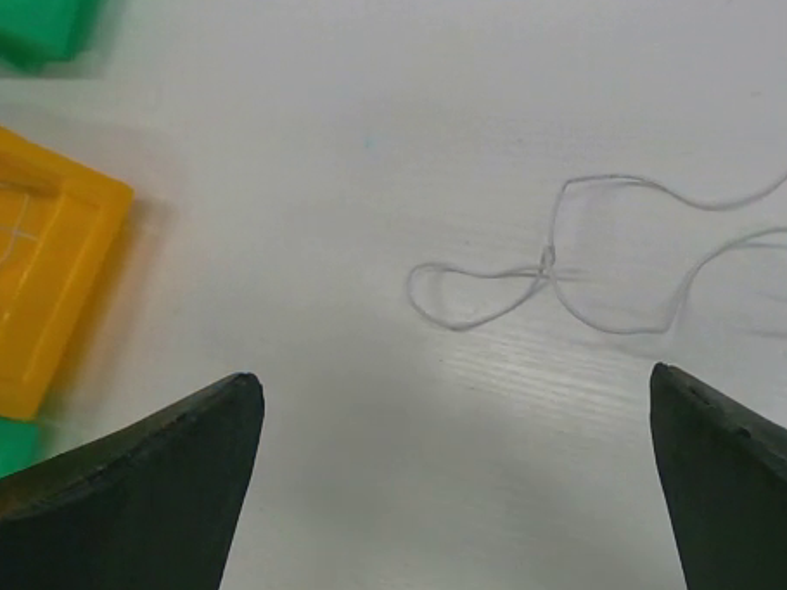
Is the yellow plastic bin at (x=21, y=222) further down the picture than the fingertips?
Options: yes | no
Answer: no
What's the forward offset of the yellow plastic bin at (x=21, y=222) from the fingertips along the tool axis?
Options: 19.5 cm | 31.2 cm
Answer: 19.5 cm
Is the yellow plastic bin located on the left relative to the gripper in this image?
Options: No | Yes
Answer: Yes
